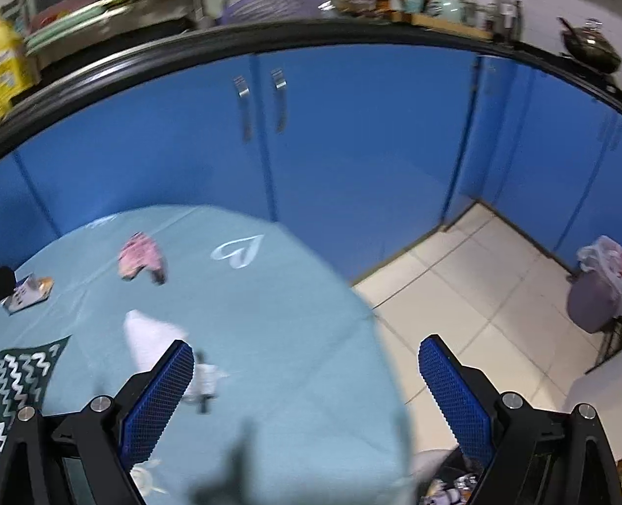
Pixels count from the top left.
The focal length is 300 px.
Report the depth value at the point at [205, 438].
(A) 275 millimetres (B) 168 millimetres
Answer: (B) 168 millimetres
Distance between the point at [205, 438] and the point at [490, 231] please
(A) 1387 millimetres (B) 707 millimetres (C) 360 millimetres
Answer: (A) 1387 millimetres
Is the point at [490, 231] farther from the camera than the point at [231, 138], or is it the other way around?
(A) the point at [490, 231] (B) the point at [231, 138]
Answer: (A) the point at [490, 231]
